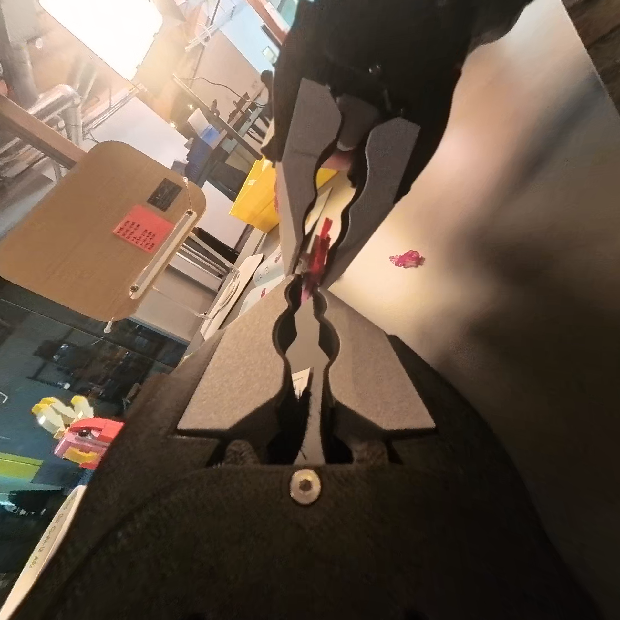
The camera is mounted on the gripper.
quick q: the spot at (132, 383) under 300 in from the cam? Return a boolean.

true

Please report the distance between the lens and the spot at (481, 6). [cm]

15.0

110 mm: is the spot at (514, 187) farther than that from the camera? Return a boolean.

true

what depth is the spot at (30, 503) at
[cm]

375.9

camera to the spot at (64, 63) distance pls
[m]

3.021

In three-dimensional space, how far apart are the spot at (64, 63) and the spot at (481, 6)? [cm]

491.8

